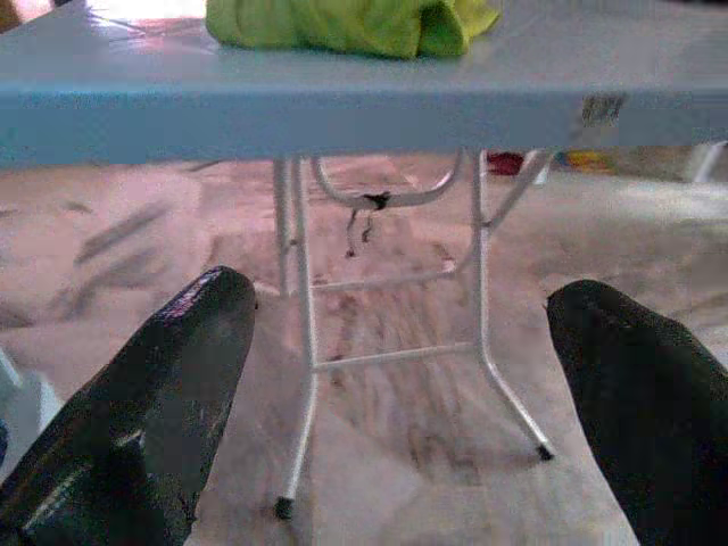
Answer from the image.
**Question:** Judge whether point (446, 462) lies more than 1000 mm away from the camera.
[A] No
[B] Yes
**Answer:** A

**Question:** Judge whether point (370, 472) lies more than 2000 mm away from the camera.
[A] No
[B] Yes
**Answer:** A

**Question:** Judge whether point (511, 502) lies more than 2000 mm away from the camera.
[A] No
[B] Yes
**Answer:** A

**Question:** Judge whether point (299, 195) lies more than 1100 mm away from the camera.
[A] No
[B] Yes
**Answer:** A

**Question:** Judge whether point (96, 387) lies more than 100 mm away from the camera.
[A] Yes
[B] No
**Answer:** B

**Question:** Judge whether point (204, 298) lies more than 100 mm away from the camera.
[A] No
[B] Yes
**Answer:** A

